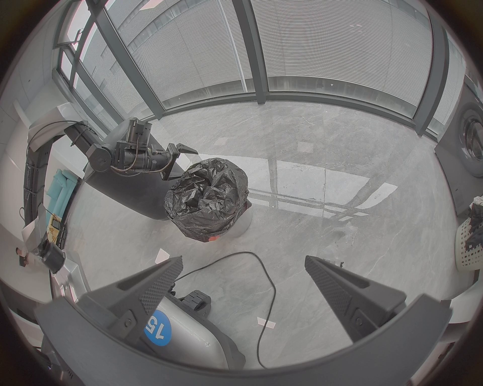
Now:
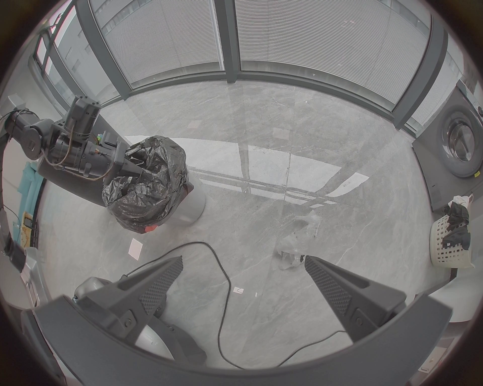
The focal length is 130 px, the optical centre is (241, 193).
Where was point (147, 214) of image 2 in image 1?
[216, 226]
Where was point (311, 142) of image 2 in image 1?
[342, 158]
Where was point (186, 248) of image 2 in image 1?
[234, 257]
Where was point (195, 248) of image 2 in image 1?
[243, 257]
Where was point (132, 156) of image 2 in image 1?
[194, 174]
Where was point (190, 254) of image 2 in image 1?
[237, 263]
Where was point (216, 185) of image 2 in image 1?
[260, 200]
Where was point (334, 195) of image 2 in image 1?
[366, 207]
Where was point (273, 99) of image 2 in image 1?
[303, 118]
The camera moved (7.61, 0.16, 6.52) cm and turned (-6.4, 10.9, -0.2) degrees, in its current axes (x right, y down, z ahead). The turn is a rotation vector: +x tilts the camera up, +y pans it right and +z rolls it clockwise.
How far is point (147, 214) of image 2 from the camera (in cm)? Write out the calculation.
Same point in image 1: (216, 226)
Lens distortion: too large to triangulate
Depth ≈ 22.3 cm
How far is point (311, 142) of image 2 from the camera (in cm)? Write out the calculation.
Same point in image 1: (342, 158)
Lens distortion: too large to triangulate
Depth ≈ 55.9 cm
